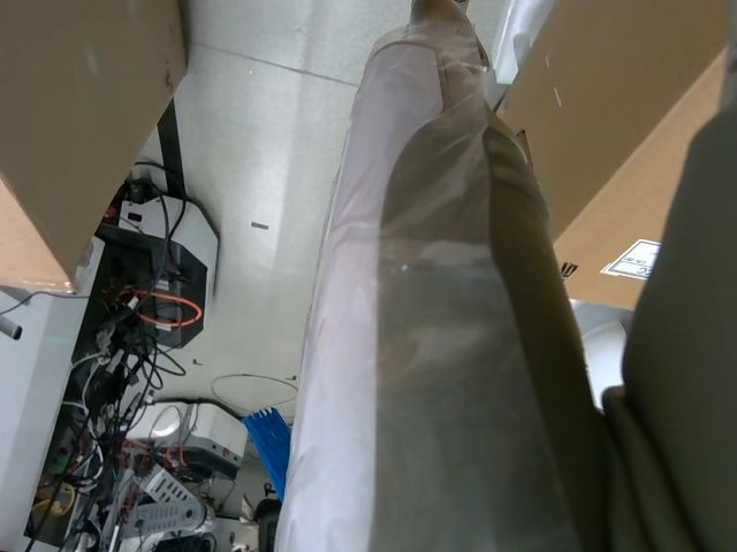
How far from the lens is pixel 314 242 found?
132.1 cm

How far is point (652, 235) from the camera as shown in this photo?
432mm
